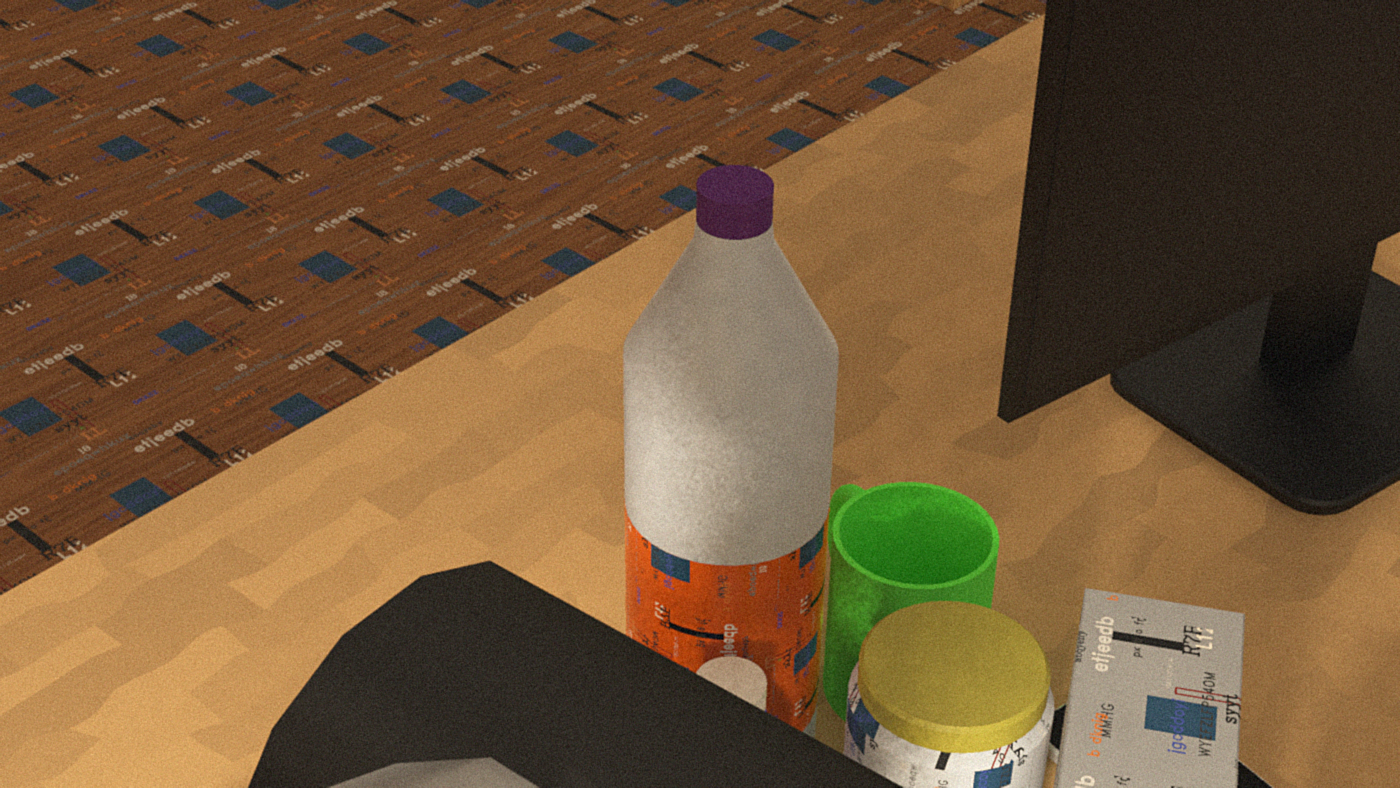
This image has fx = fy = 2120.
When the bottle at <731, 452> and pixel <1070, 645> are compared by distance to the camera, the closer is the bottle at <731, 452>.
The distance between the lens and the jar at <951, 699> is 34.1 in.
Pixel <840, 480> and pixel <489, 74> differ in depth, and the closer of them is pixel <840, 480>.
The extra depth of pixel <1279, 379> over pixel <823, 348> is 15.2 in.
The distance between the lens and pixel <1185, 72> is 39.5 in.
The distance between the lens and pixel <1286, 1> is 40.4 in.
The jar at <951, 699> and pixel <823, 348> are 6.0 in apart.
